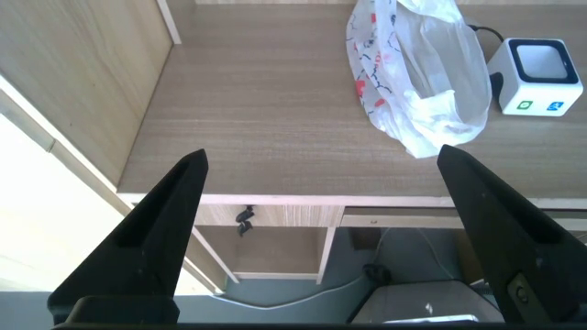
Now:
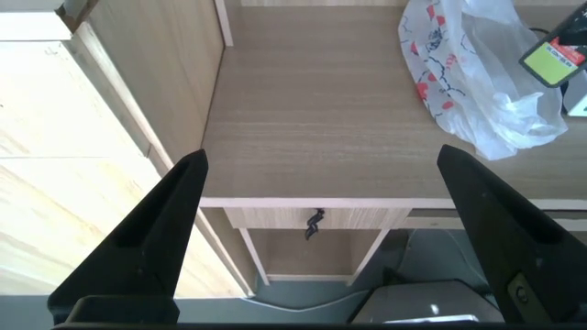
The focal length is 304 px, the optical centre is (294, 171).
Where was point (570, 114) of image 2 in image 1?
[504, 112]
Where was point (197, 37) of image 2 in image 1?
[128, 35]
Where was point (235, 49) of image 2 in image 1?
[183, 46]
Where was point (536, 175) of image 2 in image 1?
hidden
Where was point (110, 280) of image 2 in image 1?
on the gripper
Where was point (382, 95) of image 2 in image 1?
[322, 93]
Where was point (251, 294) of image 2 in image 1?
[220, 292]
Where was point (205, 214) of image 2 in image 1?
hidden
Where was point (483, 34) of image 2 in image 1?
[430, 32]
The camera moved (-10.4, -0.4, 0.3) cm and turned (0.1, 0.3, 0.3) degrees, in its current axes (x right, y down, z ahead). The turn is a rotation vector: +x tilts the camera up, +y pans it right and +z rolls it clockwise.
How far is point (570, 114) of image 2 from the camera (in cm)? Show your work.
In image 1: (504, 112)
Lens distortion: small
With the camera's turn undone = (504, 112) rotated by (-0.1, -0.3, -0.3) degrees = (501, 112)
Disparity in x = 501 - 570 = -69 px
Pixels from centre = 501 - 294 = 207 px
Depth = (focal length * move right - pixels from centre * move ahead) / disparity = (304 * (-10.4) - 207 * 0.3) / (-69) = (-3161.6 - 62.1) / (-69) = -3223.7 / (-69) = 46.7 cm
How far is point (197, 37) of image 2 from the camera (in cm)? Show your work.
In image 1: (128, 35)
Lens distortion: small
With the camera's turn undone = (128, 35) rotated by (-0.1, -0.3, -0.3) degrees = (125, 36)
Disparity in x = 125 - 197 = -72 px
Pixels from centre = 125 - 294 = -169 px
Depth = (focal length * move right - pixels from centre * move ahead) / disparity = (304 * (-10.4) - (-169) * 0.3) / (-72) = (-3161.6 - (-50.7)) / (-72) = -3110.9 / (-72) = 43.2 cm
